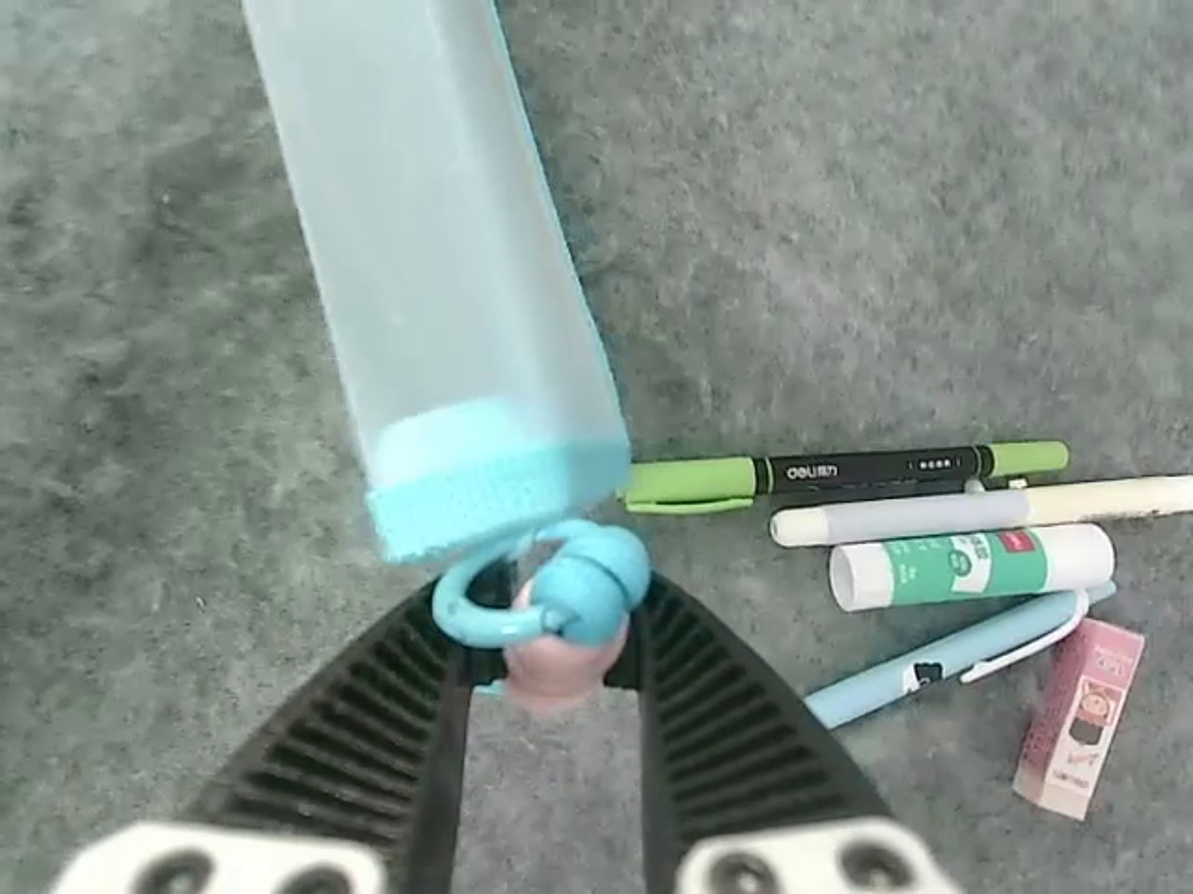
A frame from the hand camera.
A gripper closing on the glue stick needs an opening of about 1.8 cm.
The camera sees the glue stick at a depth of 25.4 cm.
The distance from the green pen seen at x=839, y=472 to the blue pen seen at x=940, y=652 is 6.5 cm.
